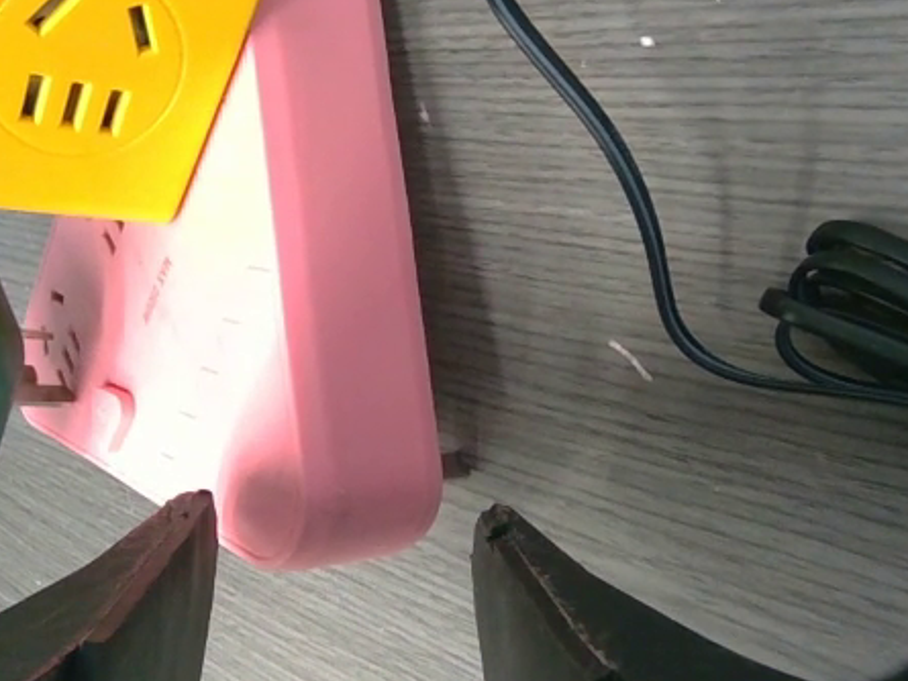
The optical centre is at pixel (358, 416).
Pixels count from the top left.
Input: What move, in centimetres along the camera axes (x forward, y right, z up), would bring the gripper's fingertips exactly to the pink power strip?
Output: (0.1, -1.9, 3.5)
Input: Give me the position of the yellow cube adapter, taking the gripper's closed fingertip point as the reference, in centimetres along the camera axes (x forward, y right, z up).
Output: (-2.7, -4.6, 7.0)
